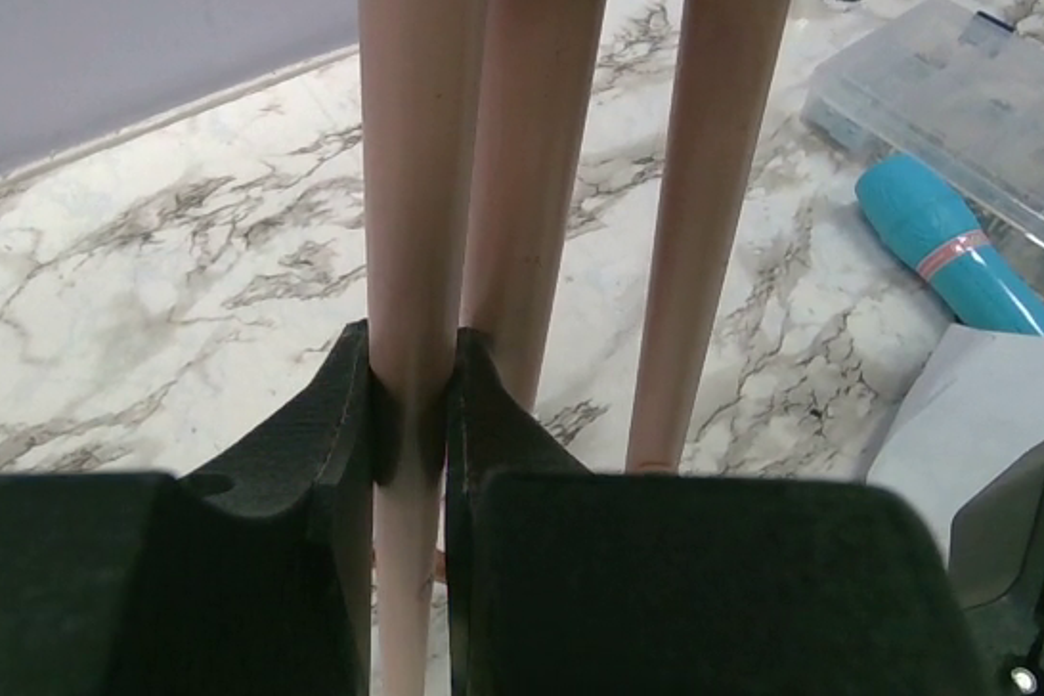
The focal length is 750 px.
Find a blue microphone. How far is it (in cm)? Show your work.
Location: (918, 217)
Endpoints: (930, 284), (983, 231)
Size in pixels = √((983 − 930)² + (284 − 231)²) = 75 px
True size ≈ 3.8 cm
Distance from the camera = focal length × true size / size in pixels = 750 × 3.8 / 75 = 38.0 cm
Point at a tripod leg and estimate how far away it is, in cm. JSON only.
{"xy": [417, 16], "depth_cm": 8.1}
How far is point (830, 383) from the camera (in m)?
0.392
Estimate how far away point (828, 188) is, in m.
0.470
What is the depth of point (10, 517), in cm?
3.2
